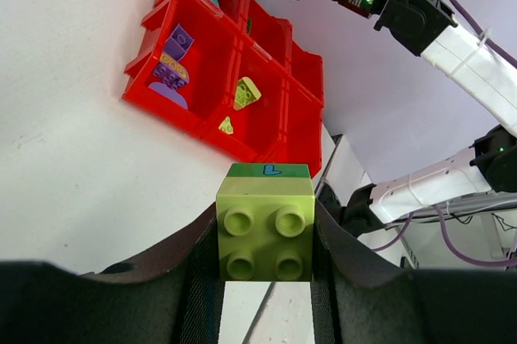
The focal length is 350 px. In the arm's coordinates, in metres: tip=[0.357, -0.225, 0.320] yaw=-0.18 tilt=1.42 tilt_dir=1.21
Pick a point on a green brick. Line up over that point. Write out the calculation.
Green brick: at (267, 230)
Where the gripper would land: (27, 268)
Gap right in the image ≈ -0.026 m, after correcting for the viewing angle (in raw pixels, the point is right of the landing spot)
Gap up in the image ≈ -0.021 m, after correcting for the viewing angle (in raw pixels, the point is above the landing spot)
Image right, in the arm's axes = (cos(yaw), sin(yaw)) = (cos(-0.18), sin(-0.18)) = (0.984, -0.179)
Image up, in the arm's axes = (-sin(yaw), cos(yaw)) = (0.179, 0.984)
Move = gap right · image right + gap up · image up = -0.026 · (0.984, -0.179) + (-0.021) · (0.179, 0.984) = (-0.029, -0.016) m
New position = tip + move = (0.357, -0.225) + (-0.029, -0.016) = (0.328, -0.241) m
Distance to move = √((-0.029)² + (-0.016)²) = 0.033 m
Lined up to begin with (within 0.02 m)? 0.033 ≥ 0.02, so no
